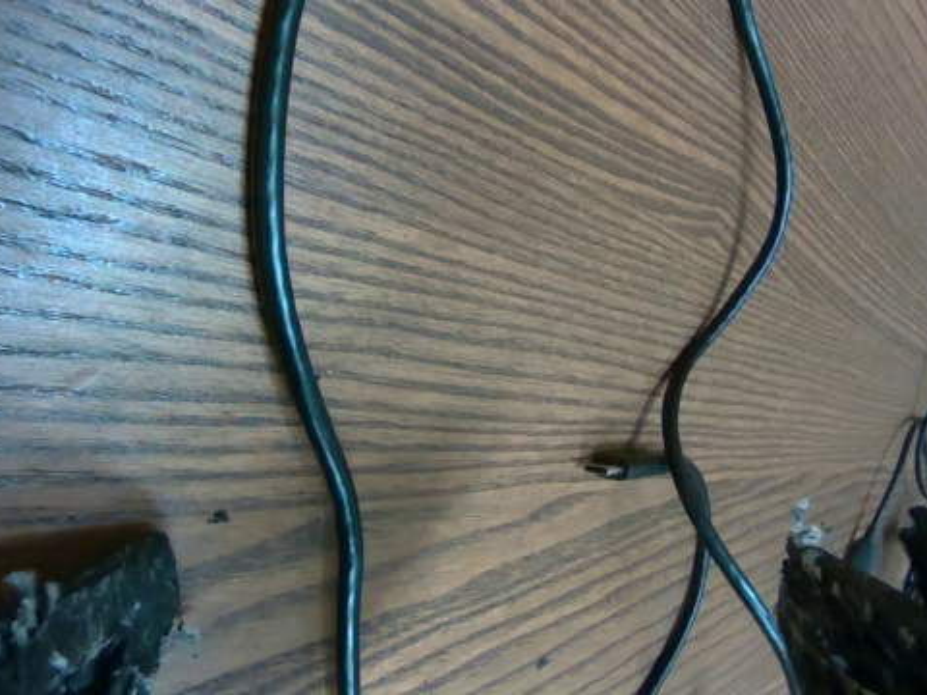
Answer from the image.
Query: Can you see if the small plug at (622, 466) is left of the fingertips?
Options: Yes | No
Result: No
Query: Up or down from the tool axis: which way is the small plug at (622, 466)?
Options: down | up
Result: down
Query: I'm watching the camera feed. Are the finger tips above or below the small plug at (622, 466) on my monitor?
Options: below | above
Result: below
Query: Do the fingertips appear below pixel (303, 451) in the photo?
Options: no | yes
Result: yes
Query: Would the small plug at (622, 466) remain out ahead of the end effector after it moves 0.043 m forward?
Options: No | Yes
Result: Yes
